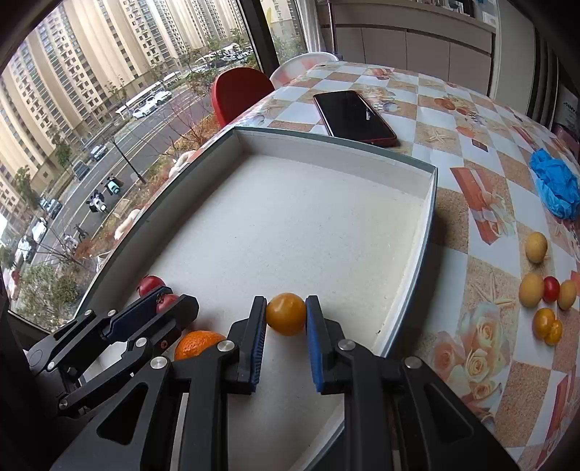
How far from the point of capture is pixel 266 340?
12.7 centimetres

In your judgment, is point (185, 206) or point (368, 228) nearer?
point (368, 228)

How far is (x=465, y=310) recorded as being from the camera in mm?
107

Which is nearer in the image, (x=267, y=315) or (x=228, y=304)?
(x=267, y=315)

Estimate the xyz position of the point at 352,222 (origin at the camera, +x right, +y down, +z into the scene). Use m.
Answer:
(0.050, -0.019, 0.160)

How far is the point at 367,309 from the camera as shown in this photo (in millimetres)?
125

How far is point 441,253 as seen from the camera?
132 millimetres

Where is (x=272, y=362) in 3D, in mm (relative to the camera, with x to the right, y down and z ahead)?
(-7, 68, 120)

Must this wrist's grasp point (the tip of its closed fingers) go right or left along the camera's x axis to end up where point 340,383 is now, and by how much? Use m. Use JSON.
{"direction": "right", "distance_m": 0.019}

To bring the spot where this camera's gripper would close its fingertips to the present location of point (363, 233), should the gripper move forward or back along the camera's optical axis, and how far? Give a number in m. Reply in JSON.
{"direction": "forward", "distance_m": 0.024}

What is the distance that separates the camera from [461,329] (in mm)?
102

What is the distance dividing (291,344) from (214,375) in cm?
6.8

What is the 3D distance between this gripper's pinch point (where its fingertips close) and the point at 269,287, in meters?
0.022

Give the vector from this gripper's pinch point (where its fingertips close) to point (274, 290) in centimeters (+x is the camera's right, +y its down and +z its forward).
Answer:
(-0.7, -0.9, 1.5)

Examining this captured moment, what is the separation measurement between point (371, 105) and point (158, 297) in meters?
0.349

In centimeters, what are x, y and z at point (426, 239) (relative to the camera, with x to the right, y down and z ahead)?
(7.8, -0.4, 10.4)

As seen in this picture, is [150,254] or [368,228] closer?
[368,228]

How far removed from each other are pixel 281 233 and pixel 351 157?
0.090m

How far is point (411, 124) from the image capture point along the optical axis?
0.724ft

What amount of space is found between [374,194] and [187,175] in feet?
0.569

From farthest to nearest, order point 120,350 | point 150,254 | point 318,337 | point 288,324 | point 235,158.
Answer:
1. point 235,158
2. point 150,254
3. point 120,350
4. point 288,324
5. point 318,337

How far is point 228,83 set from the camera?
0.684 meters

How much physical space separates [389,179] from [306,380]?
0.532 ft

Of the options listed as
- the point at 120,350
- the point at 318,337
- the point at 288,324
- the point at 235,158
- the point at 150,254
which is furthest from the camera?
the point at 235,158

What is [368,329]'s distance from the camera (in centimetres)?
11.9

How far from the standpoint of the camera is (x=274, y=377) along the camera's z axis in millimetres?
114

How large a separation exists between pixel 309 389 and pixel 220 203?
6.72 inches
